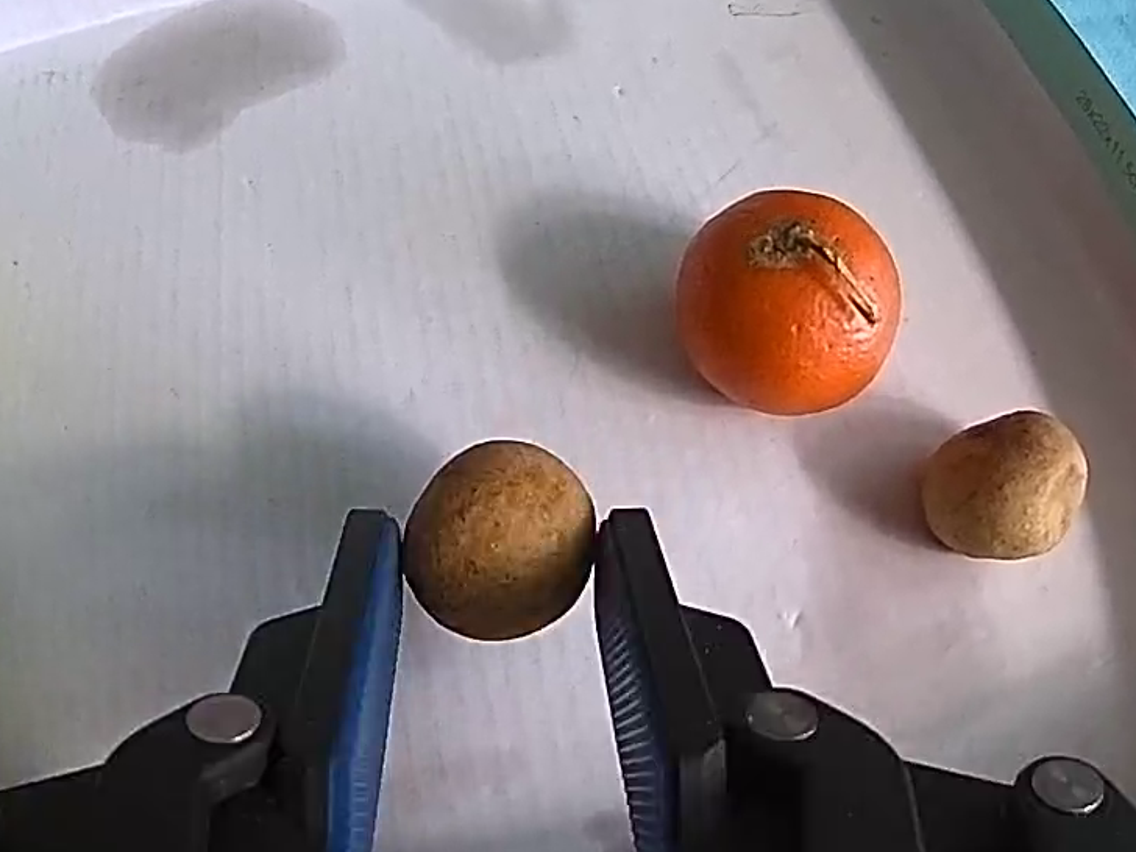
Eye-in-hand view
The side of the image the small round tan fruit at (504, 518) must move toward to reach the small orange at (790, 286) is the right.
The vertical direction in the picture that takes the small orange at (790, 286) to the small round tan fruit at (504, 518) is down.
